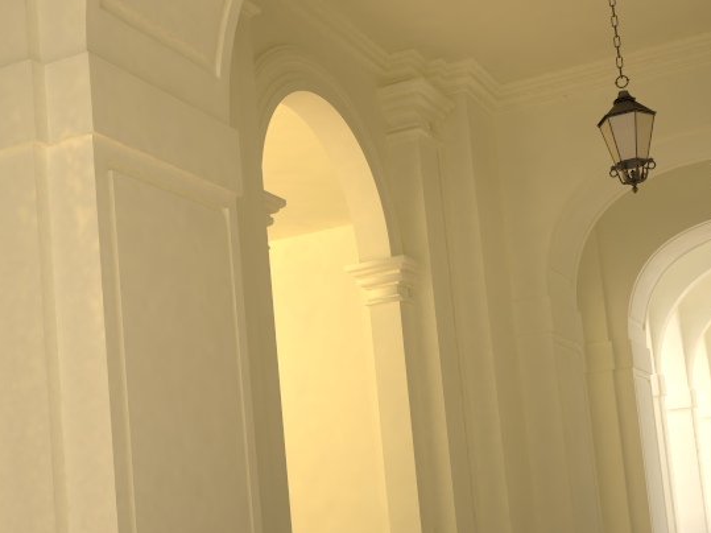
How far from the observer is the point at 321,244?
20.3 m

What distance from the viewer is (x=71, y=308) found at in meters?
5.90

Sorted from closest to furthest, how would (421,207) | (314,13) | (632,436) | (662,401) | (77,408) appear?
(77,408)
(314,13)
(421,207)
(632,436)
(662,401)

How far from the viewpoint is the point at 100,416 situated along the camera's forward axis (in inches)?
225

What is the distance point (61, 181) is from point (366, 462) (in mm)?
13745

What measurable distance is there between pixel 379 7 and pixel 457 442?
454cm

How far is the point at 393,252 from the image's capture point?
40.2 ft

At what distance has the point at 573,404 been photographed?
549 inches

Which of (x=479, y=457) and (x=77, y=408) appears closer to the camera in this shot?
(x=77, y=408)

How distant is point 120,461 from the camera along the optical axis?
18.7ft

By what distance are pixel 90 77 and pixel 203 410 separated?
6.18 feet

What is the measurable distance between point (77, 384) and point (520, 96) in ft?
30.7

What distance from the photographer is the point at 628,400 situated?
17.5 m

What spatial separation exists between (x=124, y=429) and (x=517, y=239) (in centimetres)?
877

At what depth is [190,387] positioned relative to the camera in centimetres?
640

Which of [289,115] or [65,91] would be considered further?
[289,115]

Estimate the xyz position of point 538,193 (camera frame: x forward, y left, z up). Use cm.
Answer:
(1394, -219, 86)

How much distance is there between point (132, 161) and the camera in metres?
6.31

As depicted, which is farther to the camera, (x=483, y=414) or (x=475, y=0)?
(x=483, y=414)

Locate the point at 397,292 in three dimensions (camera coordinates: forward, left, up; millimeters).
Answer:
(12216, -445, -281)

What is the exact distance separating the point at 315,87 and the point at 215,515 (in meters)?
5.74

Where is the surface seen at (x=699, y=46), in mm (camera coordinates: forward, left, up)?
(13273, -3868, 2441)

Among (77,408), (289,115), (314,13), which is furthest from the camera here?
(289,115)
